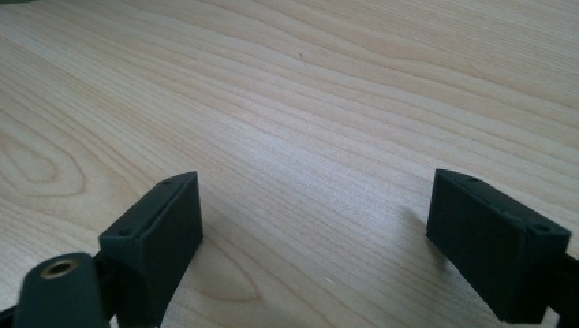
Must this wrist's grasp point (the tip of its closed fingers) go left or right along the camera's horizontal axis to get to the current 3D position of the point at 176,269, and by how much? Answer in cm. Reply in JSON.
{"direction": "left", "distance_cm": 3.5}

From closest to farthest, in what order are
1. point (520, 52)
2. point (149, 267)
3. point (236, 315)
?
1. point (149, 267)
2. point (236, 315)
3. point (520, 52)

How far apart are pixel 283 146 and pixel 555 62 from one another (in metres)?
0.141

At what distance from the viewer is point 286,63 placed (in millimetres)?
143

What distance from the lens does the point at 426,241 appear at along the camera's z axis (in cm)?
10.1

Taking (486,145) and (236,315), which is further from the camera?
(486,145)

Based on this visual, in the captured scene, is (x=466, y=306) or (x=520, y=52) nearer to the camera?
(x=466, y=306)

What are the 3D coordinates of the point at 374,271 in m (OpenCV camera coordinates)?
(0.028, 0.035, 0.096)

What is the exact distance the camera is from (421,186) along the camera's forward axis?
111 millimetres

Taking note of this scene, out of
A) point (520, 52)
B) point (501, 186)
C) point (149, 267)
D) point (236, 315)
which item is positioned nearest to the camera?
point (149, 267)

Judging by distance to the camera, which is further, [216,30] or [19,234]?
[216,30]

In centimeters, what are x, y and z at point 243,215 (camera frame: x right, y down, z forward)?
(-1.6, 1.8, 10.5)

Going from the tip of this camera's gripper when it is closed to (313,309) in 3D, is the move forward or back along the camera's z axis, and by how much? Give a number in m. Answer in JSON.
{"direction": "back", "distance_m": 0.024}

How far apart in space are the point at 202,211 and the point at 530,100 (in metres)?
0.148

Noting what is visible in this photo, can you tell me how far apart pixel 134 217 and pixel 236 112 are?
75mm

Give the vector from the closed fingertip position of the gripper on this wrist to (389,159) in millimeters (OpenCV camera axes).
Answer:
(31, -8, 4)

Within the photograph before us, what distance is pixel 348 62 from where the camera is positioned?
143mm

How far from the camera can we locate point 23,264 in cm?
9.6

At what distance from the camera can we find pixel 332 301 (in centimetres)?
9.1

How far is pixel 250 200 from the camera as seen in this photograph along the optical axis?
0.354 ft

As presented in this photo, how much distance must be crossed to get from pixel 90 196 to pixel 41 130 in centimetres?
4.3

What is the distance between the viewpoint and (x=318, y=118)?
0.126 metres

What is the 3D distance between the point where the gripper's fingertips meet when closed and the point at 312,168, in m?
0.005

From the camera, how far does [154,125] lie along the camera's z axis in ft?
0.409

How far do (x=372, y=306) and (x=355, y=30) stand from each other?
13.1 centimetres

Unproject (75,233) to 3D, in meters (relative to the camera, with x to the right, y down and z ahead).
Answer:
(-0.072, 0.023, 0.100)

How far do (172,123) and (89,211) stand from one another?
4.5 centimetres
